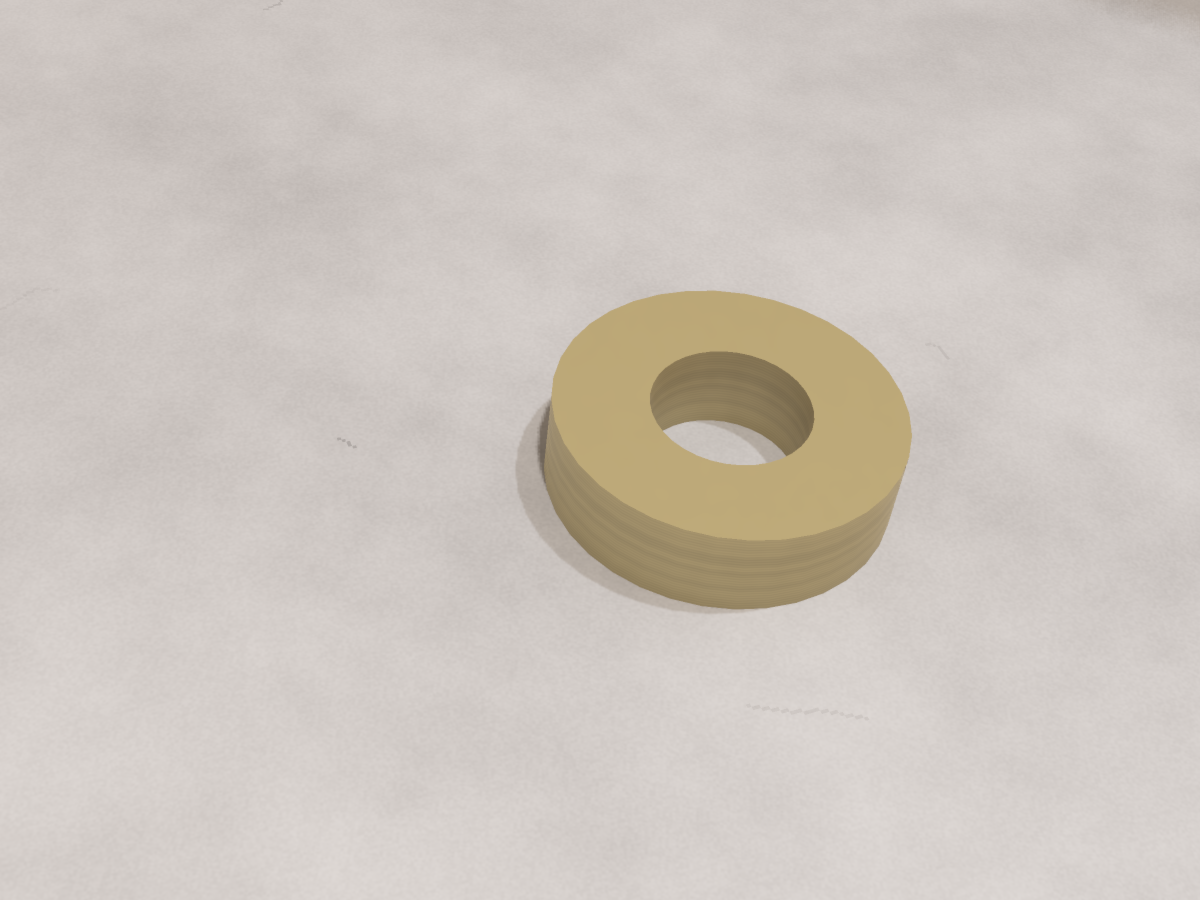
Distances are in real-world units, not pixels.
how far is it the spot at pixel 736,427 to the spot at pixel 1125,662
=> 90 mm
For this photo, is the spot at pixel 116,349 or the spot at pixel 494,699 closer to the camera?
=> the spot at pixel 494,699
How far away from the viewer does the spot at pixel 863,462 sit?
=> 326 mm
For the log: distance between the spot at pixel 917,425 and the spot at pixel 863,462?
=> 42 mm
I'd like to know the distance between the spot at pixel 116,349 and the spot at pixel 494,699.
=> 117 mm
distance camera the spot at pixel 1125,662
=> 322 mm
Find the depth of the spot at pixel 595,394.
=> 332 mm
